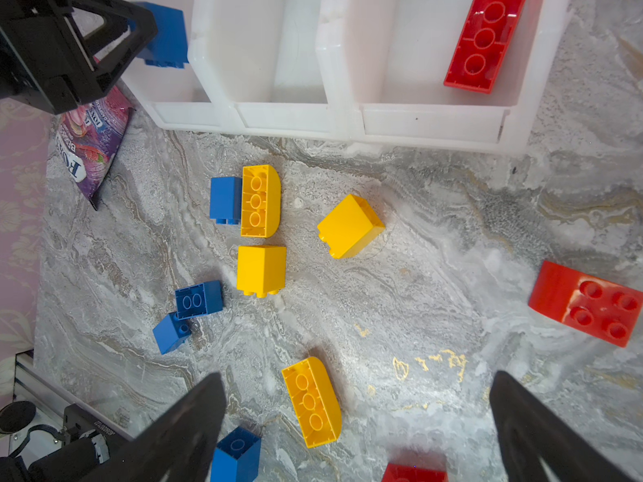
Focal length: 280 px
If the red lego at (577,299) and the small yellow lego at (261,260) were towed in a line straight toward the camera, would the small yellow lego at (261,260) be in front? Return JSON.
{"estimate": "no"}
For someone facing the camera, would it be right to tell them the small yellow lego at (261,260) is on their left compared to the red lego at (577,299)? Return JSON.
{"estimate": "no"}
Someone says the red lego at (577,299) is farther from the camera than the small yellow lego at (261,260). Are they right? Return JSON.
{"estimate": "no"}
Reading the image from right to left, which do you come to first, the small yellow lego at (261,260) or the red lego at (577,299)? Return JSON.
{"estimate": "the red lego"}
